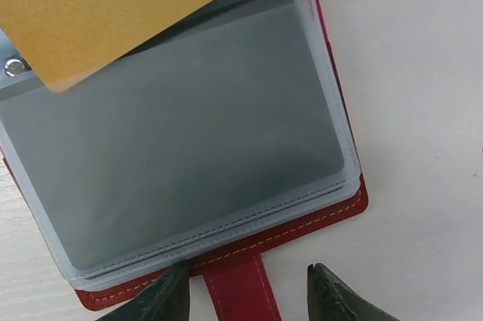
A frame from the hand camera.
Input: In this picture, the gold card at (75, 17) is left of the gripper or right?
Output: Should be left.
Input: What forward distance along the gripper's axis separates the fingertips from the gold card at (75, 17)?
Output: Around 0.9 inches to go.
